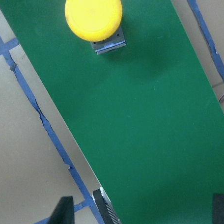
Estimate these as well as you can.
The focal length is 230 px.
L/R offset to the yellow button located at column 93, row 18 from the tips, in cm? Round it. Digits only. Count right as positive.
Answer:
-3
